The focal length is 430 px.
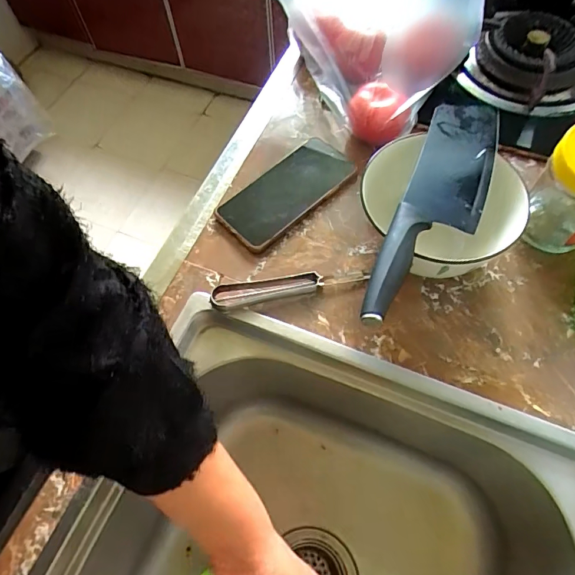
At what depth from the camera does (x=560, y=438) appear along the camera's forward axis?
366 millimetres

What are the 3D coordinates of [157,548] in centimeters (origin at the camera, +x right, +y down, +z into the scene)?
(-14.9, 29.8, 49.3)

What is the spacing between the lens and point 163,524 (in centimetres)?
50.0

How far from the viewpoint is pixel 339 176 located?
49.3 cm

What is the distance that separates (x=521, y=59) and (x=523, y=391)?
1.386ft

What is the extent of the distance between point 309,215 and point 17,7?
2062 millimetres

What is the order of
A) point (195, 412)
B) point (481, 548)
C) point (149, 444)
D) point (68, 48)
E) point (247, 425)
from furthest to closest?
point (68, 48)
point (247, 425)
point (481, 548)
point (195, 412)
point (149, 444)

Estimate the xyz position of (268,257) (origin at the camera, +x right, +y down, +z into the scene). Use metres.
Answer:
(-0.020, -0.032, 0.467)

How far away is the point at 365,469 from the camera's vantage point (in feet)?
1.713

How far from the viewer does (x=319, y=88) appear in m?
0.547

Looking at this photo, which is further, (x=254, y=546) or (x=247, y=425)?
(x=247, y=425)

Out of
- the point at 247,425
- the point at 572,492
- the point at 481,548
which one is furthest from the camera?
the point at 247,425

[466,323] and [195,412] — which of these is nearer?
[195,412]

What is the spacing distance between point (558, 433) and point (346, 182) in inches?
12.74

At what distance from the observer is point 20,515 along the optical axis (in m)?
0.359

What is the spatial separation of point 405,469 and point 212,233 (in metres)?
0.353

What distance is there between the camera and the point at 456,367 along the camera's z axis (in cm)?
40.7

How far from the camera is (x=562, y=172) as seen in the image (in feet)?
1.297

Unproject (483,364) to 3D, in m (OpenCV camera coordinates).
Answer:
(0.186, 0.073, 0.407)

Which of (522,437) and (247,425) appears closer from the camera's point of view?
(522,437)

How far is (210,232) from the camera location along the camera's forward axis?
1.586ft

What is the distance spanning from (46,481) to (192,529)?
16.4 centimetres

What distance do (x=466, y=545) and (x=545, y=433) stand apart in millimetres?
182
